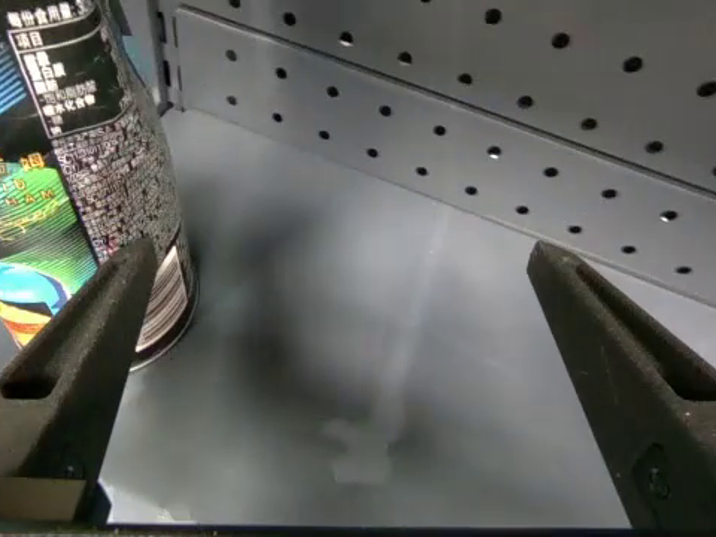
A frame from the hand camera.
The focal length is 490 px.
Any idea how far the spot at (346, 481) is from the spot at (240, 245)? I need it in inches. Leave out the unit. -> 4.2
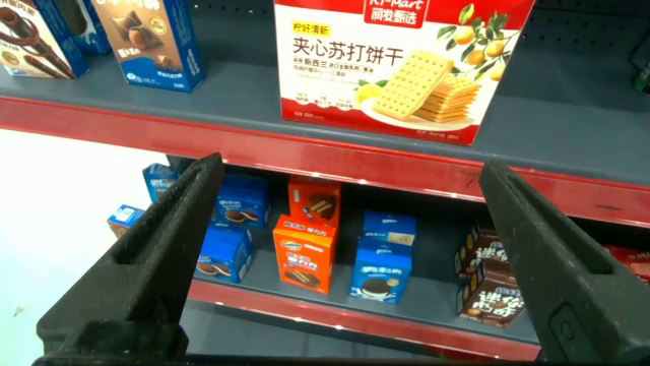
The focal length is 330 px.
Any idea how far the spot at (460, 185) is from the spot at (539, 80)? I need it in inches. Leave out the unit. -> 8.8
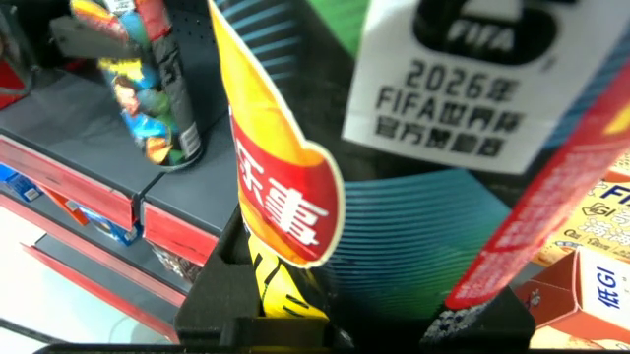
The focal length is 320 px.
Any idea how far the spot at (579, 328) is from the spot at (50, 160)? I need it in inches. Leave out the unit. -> 20.8
